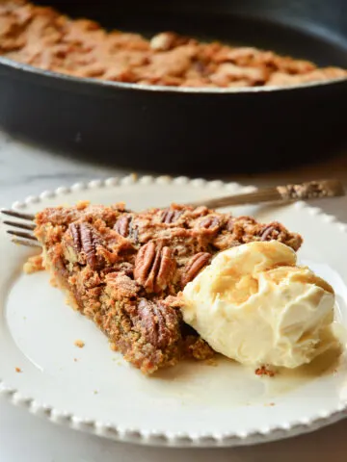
Set the gripper width for the scoop of ice cream @ <261, 306>: how wide is it (cm)?
6.7 cm.
Let's figure out how wide the pecan half @ <154, 267> is. Answer in cm.
1.9 cm.
What's the minimum gripper opening that fits around the slice of pie @ <141, 269> (cm)?
7.8 cm.
Taking depth into account, what's the distance between the pecan half @ <154, 267> and the scoop of ice cream @ <261, 306> (cm)?
6.2 cm.
How long is the slice of pie @ <141, 269> in reality (cm)?
12.3 cm.
